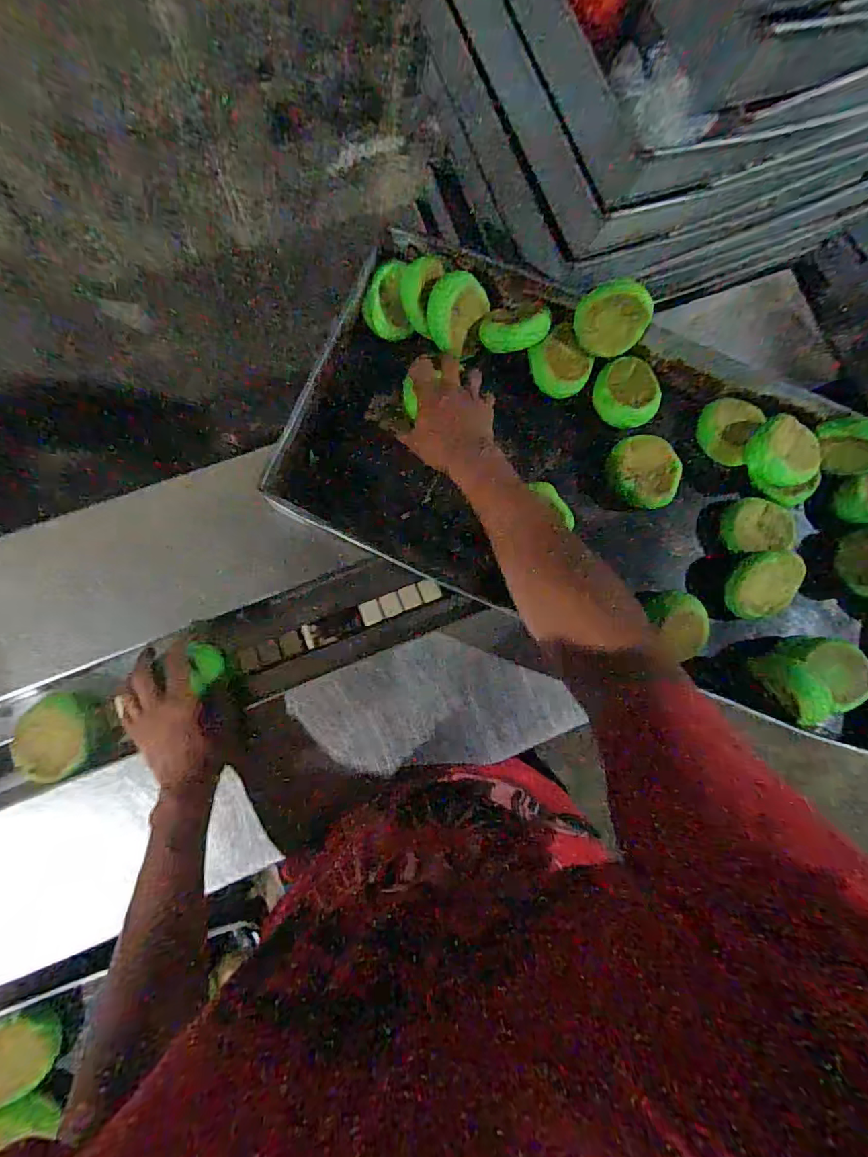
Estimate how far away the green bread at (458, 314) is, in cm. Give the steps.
Endpoints: (474, 276), (434, 344)
Actual size: about 9.1 cm
Size in pixels = sqrt((474 - 434)^2 + (344 - 276)^2) = 79 px
Focal length: about 500 px
Distance = focal length * actual size / size in pixels = 500 * 9.1 / 79 = 57.6 cm
